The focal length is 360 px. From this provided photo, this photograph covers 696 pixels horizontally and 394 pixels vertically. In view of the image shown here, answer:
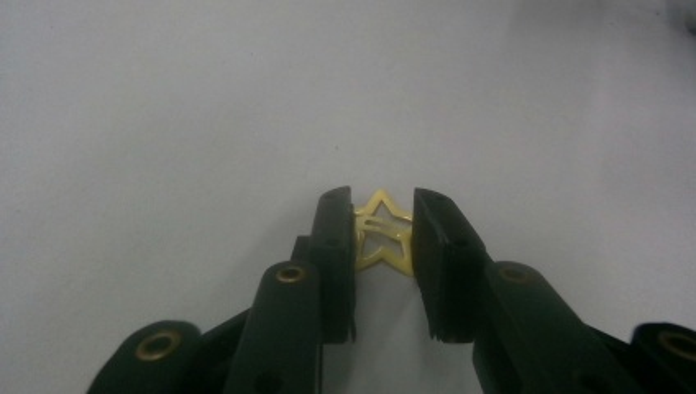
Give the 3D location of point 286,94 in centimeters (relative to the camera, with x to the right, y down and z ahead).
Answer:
(-2.5, -4.1, 14.2)

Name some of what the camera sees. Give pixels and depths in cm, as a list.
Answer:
- white tabletop [163,123]: 12.7 cm

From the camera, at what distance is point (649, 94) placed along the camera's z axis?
17.2 cm

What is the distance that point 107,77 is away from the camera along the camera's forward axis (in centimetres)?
13.5

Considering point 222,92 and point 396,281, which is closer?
point 396,281

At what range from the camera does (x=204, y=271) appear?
103mm

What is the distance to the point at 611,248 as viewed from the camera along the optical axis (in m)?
0.124

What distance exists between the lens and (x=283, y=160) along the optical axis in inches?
4.94

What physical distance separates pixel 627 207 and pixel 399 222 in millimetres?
99

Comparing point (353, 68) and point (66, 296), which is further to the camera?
point (353, 68)

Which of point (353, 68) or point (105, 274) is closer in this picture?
point (105, 274)

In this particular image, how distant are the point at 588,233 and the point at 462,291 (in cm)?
8.0

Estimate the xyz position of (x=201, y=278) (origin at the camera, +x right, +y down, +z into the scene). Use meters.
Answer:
(-0.042, 0.023, 0.102)

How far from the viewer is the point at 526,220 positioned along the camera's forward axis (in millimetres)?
125

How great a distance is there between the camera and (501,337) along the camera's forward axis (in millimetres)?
60

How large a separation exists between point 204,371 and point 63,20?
166 mm

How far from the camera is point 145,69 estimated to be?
0.457ft
